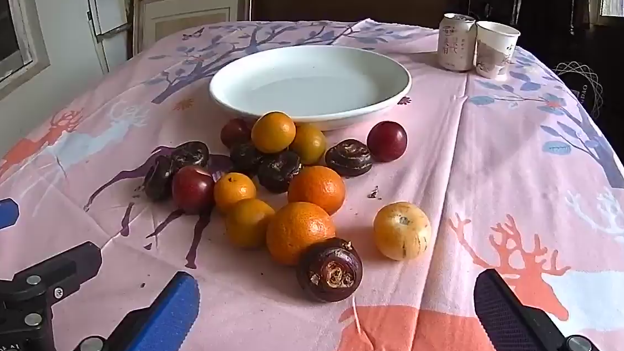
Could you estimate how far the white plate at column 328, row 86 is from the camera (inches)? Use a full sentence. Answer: Seen from the camera, the white plate at column 328, row 86 lies at a depth of 18.1 inches.
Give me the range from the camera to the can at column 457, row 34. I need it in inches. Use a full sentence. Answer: Relative to the camera, the can at column 457, row 34 sits at a depth of 19.3 inches.
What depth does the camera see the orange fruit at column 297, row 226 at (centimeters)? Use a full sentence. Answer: The orange fruit at column 297, row 226 appears at a camera distance of 21.8 centimeters.
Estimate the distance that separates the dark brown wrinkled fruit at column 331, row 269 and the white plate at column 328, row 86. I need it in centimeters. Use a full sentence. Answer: Measured point to point, the dark brown wrinkled fruit at column 331, row 269 and the white plate at column 328, row 86 are 31.4 centimeters apart.
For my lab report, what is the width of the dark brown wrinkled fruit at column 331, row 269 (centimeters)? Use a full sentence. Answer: A gripper closing on the dark brown wrinkled fruit at column 331, row 269 needs an opening of about 4.1 centimeters.
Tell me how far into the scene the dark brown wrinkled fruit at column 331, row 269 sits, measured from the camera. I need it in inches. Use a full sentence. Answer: The dark brown wrinkled fruit at column 331, row 269 appears at a camera distance of 8.1 inches.
